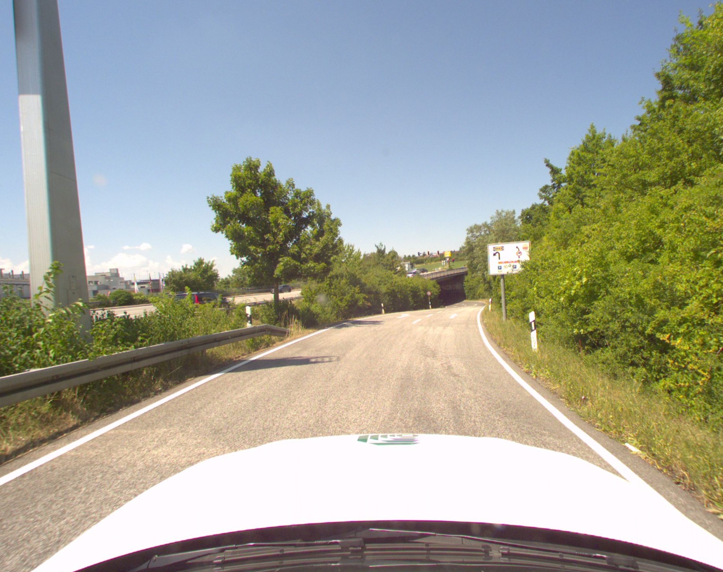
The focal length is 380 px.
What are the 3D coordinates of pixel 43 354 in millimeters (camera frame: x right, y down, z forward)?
(-3960, 853, 4938)

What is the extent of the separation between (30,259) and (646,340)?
9761 millimetres

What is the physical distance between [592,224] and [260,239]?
12.7 meters

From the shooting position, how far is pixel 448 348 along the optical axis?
10.0 m

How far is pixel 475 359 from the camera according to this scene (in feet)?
27.1

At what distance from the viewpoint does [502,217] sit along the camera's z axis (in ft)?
140

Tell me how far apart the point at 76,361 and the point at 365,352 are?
229 inches

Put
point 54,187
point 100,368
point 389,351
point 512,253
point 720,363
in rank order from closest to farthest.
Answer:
point 720,363 < point 100,368 < point 54,187 < point 389,351 < point 512,253

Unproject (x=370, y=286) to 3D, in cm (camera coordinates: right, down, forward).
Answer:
(84, 3, 3060)

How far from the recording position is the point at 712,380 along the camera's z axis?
4609 mm

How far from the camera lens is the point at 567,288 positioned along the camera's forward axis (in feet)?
27.0

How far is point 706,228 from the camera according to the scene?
433 cm

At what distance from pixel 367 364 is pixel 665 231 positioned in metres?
6.02

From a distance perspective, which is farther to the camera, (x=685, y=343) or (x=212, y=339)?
(x=212, y=339)

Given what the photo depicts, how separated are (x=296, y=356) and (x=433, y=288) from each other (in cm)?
5137

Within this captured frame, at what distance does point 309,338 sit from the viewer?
12176 mm

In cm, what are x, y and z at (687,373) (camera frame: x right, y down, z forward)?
(412, 109, 450)

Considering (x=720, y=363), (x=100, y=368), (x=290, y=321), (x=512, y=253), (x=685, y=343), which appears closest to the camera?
(x=720, y=363)

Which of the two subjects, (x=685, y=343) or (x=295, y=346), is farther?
(x=295, y=346)

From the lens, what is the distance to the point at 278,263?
55.1 ft

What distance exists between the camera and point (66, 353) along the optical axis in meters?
5.23

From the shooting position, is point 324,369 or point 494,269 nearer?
point 324,369

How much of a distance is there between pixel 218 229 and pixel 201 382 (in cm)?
1274
